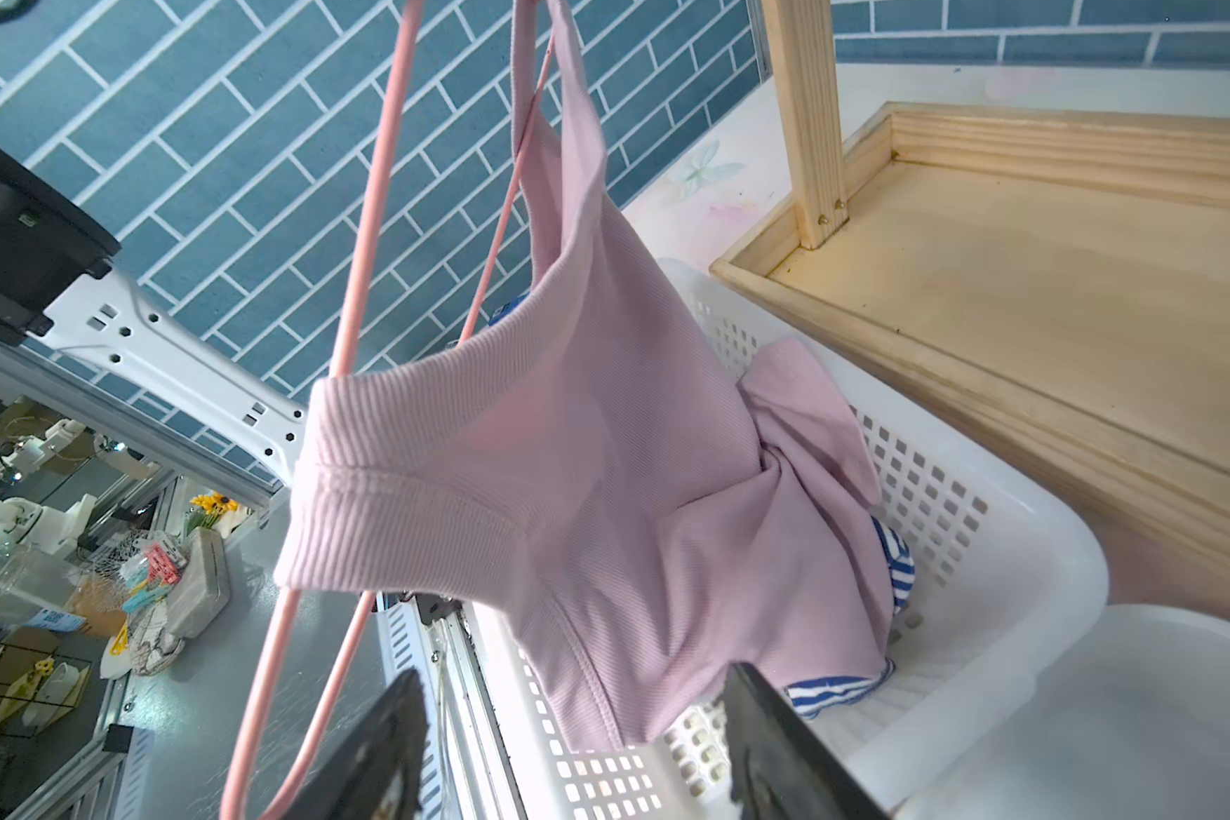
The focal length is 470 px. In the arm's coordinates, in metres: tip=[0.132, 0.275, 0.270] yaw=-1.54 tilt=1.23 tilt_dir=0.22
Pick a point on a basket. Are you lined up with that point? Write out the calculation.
Basket: at (1079, 561)
Where the gripper would land if lowered straight down: (772, 800)
Error right in the picture ~ 0.145 m
Error up in the picture ~ 0.060 m
Picture right, in the arm's axes = (cos(yaw), sin(yaw)) = (cos(-1.54), sin(-1.54)) = (0.031, -1.000)
Picture up, in the arm's axes = (-sin(yaw), cos(yaw)) = (1.000, 0.031)
Move = error right * picture right + error up * picture up = 0.145 * (0.031, -1.000) + 0.060 * (1.000, 0.031) = (0.064, -0.143) m
Target = tip + move = (0.132, 0.275) + (0.064, -0.143) = (0.196, 0.132) m
Distance to move = sqrt(0.064**2 + (-0.143)**2) = 0.157 m
Lined up (within 0.02 m)? 0.157 >= 0.02, so no
